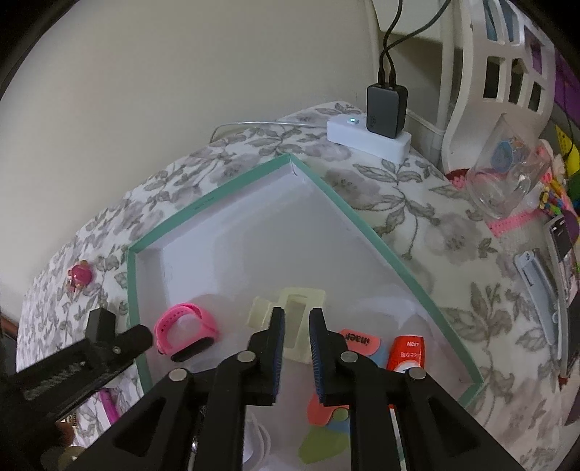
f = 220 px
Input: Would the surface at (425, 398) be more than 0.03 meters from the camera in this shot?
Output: yes
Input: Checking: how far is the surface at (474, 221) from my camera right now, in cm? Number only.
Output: 18.8
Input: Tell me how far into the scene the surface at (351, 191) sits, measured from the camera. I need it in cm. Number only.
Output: 23.8
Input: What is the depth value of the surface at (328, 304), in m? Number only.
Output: 0.176
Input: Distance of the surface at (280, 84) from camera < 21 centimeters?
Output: no
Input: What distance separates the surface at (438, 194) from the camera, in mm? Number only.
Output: 216
